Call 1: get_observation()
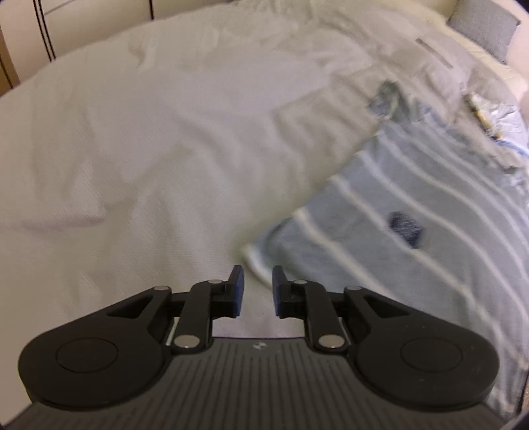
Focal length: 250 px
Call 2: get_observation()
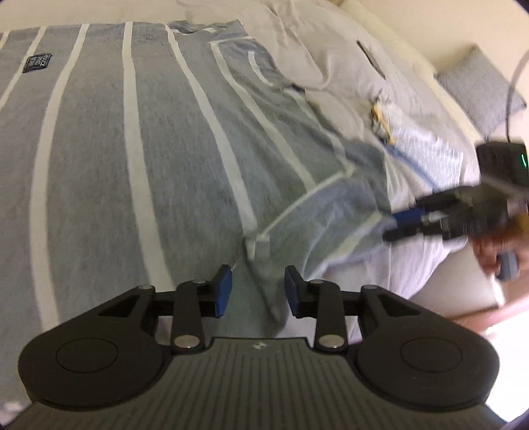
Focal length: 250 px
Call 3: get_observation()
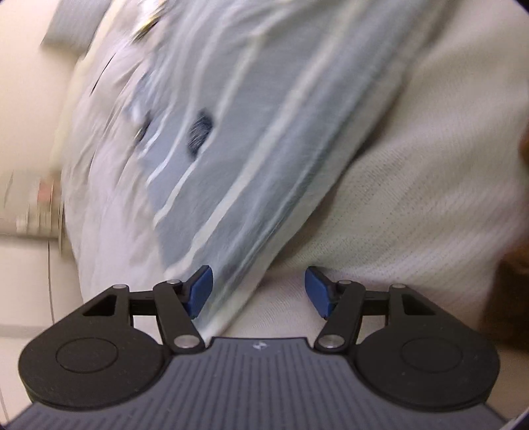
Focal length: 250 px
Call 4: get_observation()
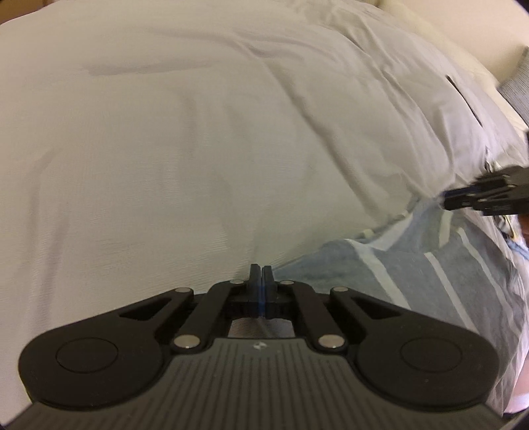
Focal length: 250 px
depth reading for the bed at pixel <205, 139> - 21.3 cm
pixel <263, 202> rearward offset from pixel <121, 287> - 6.1 cm
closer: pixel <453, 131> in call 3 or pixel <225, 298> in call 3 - pixel <453, 131> in call 3
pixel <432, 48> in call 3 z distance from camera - 7.6 cm
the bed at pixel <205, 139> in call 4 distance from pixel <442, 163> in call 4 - 37.5 cm
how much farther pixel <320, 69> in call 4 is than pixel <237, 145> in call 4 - 12.0 cm
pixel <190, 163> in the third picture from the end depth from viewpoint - 18.4 cm
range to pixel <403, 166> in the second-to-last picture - 9.2 cm
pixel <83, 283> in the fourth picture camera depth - 12.5 cm
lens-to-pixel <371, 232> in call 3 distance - 10.4 cm
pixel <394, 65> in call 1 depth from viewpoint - 55.9 cm
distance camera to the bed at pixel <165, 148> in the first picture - 29.5 cm
